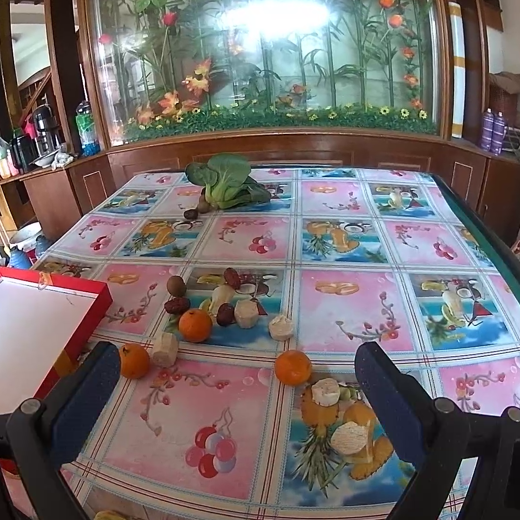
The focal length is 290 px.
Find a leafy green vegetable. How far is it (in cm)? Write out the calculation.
Pixel: (226, 181)
Edges: (223, 153), (232, 206)
Size in the image = sqrt((232 - 223)**2 + (206 - 153)**2) = 54 px
Real size ~ 9.7 cm
Depth = focal length * real size / size in the image = 290 * 9.7 / 54 = 52.1 cm
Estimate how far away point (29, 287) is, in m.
0.363
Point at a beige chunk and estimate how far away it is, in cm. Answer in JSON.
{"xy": [350, 438], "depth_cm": 16.9}
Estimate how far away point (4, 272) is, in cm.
36.6
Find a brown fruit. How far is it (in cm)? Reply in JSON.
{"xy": [176, 286], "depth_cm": 33.1}
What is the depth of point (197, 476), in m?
0.169
